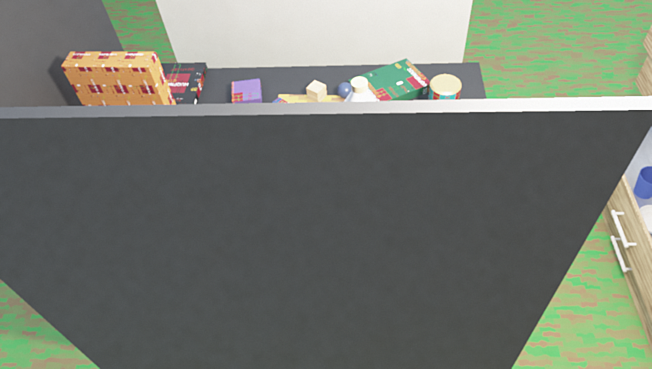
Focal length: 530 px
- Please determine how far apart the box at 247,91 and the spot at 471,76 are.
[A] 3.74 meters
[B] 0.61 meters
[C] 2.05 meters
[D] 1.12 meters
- B
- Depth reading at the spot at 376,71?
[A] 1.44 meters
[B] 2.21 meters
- A
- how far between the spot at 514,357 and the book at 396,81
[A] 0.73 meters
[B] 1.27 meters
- A
